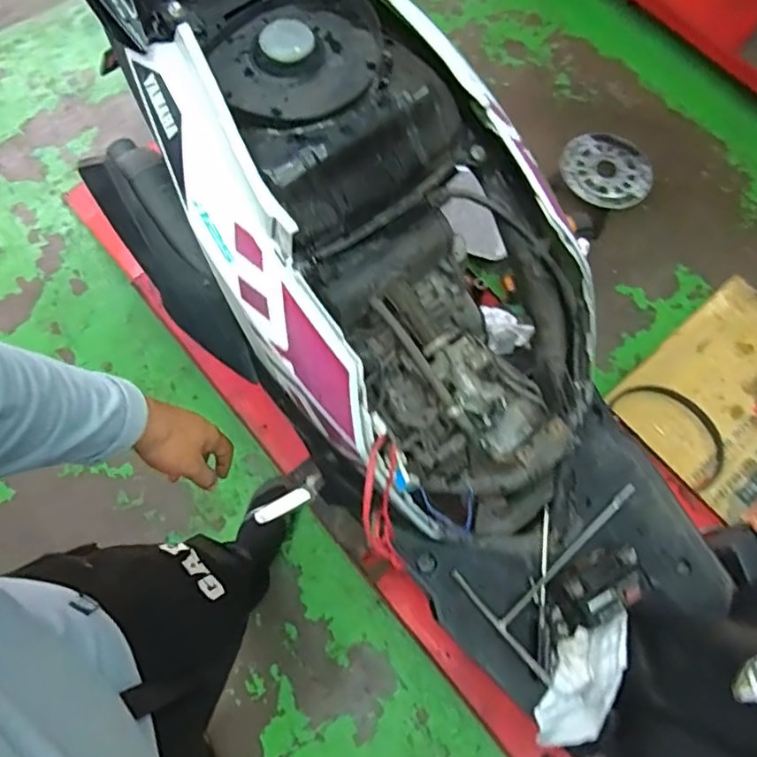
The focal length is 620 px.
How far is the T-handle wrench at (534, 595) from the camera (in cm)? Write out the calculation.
Edge pixels: (631, 484), (543, 683)
Physical span across the line of sight ≈ 31.7 cm
Span in the image = √((631 - 543)² + (683 - 484)²) = 218 px
Depth = focal length × physical span / span in the image = 620 × 31.7 / 218 = 90.2 cm
